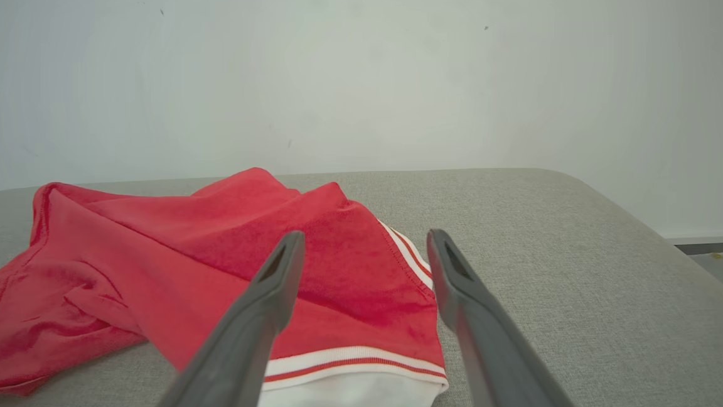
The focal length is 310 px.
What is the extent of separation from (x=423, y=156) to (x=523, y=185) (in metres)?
0.262

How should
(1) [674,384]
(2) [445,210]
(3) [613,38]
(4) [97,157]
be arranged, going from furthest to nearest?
(4) [97,157] > (3) [613,38] > (2) [445,210] > (1) [674,384]

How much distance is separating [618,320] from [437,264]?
0.224 metres

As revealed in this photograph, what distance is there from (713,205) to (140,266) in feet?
3.730

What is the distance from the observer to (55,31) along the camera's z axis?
22.83 inches

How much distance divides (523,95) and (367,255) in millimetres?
552

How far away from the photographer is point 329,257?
0.226 metres

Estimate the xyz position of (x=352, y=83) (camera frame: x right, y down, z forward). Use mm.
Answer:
(-16, -226, 607)

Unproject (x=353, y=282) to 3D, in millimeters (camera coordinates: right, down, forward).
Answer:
(-6, 58, 223)

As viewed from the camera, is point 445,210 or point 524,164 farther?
point 524,164

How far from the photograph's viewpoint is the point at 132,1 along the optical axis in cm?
56.1

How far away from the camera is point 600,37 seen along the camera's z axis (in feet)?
1.836

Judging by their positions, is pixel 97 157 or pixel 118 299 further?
pixel 97 157

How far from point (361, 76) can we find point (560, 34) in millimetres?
370

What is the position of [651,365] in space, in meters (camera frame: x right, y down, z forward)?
(0.197, 0.109, 0.184)

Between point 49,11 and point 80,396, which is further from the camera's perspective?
point 49,11

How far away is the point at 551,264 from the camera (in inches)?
10.71

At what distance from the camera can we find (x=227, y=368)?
63 mm

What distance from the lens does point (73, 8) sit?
0.565 metres

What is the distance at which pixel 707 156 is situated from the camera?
25.27 inches

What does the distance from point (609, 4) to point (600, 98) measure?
0.162m

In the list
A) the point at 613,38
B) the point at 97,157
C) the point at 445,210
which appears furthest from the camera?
the point at 97,157

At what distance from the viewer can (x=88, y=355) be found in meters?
0.200
